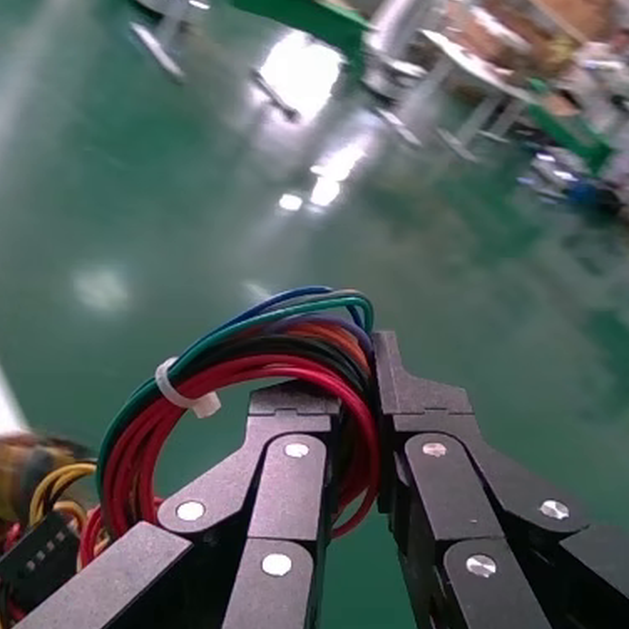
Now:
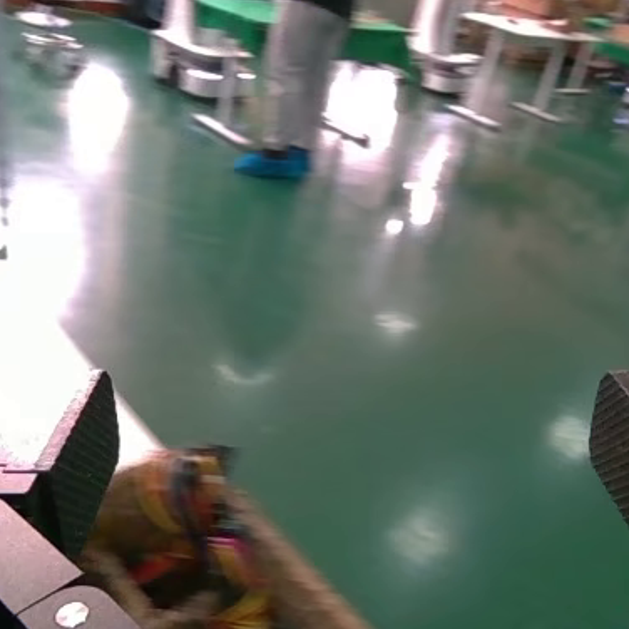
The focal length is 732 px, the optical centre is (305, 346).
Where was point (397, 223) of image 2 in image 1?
[295, 201]
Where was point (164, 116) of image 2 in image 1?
[103, 10]
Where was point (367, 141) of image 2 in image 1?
[293, 115]
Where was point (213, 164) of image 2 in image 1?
[136, 82]
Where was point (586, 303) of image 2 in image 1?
[439, 340]
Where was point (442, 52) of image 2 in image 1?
[392, 56]
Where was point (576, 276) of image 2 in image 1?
[439, 312]
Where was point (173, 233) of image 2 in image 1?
[72, 137]
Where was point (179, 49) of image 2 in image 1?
out of view
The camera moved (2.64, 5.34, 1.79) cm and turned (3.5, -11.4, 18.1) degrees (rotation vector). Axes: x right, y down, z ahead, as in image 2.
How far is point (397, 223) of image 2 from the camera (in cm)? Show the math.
In image 1: (295, 201)
Lens distortion: small
Corrected for the turn = (295, 201) rotated by (-3.5, 11.4, -18.1) degrees = (401, 232)
Disparity in y = 232 − 223 = 9 px, too small to triangulate
Depth ≈ 309.4 cm
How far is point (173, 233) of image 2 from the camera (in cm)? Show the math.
In image 1: (72, 137)
Lens distortion: small
Corrected for the turn = (72, 137) rotated by (-3.5, 11.4, -18.1) degrees = (182, 248)
Disparity in y = 248 − 233 = 15 px
Pixels from centre = 248 − 346 = -98 px
Depth = (focal length × move down − pixels from centre × move ahead) ÷ disparity = (732 × 5.34 − (-98) × 1.79) ÷ 15 = (3908.88 − (-175.42)) ÷ 15 = 4084.3 ÷ 15 = 272.3 cm
